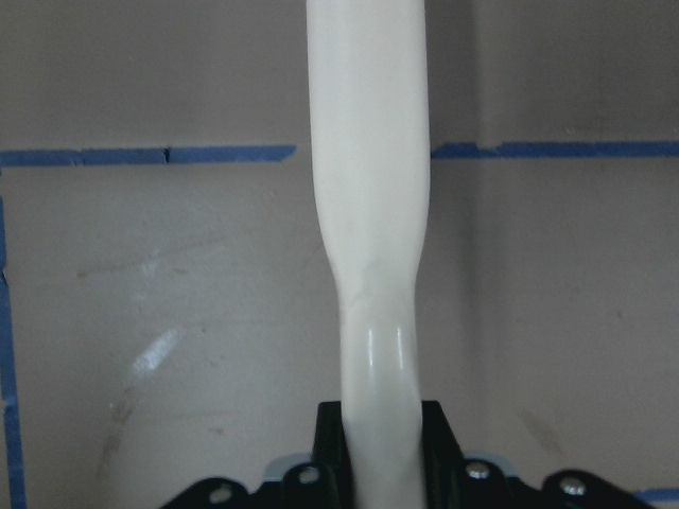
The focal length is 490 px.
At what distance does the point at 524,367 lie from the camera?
32.1 cm

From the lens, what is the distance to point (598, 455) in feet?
1.081

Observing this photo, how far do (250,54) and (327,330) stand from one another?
0.175 m

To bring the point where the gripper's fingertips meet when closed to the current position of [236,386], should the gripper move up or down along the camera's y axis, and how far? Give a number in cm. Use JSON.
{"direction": "down", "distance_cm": 2.7}

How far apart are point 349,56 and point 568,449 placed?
30.1 cm

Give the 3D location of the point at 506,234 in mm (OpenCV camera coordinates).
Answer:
(104, -12, 312)

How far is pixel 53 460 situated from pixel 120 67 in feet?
0.826

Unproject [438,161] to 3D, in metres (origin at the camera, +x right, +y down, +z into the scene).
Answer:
(0.060, -0.058, 0.306)

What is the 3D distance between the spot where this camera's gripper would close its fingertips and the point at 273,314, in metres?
0.163

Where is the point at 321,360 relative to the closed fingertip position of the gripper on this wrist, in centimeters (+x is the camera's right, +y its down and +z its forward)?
(-2.4, 1.0, 15.6)

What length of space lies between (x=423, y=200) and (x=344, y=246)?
29 millimetres

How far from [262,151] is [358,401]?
20.1 centimetres

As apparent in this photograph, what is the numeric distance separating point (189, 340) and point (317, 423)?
191mm

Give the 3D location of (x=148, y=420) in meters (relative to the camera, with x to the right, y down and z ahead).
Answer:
(-0.124, 0.106, 0.316)

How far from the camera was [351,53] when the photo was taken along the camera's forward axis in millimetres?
146

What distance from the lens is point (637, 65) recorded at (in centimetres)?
30.5

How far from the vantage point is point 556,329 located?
0.320 meters

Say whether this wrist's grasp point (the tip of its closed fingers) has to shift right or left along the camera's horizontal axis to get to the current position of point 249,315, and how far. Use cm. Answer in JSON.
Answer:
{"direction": "left", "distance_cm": 7.0}

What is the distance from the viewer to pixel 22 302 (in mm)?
305

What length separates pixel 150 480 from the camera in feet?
1.050

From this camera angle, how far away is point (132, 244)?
0.304m

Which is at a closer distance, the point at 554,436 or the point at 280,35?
the point at 280,35

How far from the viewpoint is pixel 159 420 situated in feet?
1.037
